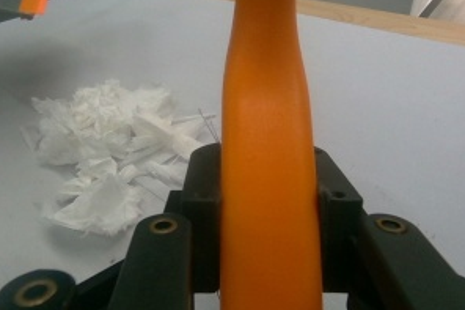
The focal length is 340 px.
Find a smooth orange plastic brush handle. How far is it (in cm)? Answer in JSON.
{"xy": [270, 250], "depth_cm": 7.5}
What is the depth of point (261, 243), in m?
0.076
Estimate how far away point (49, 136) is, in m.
0.246
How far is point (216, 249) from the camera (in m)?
0.080
